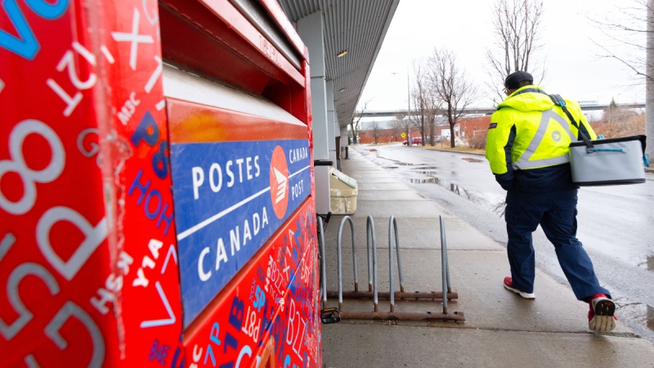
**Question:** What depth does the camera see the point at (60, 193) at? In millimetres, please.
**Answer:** 904mm.

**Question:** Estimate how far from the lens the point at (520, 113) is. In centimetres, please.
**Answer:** 310.7cm.

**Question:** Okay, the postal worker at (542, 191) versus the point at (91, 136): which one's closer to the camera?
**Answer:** The point at (91, 136).

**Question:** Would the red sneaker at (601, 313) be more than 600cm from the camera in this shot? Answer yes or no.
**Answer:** No.

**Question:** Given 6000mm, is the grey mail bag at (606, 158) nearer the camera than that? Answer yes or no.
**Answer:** Yes.

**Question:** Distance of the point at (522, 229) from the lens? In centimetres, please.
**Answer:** 325.3cm.

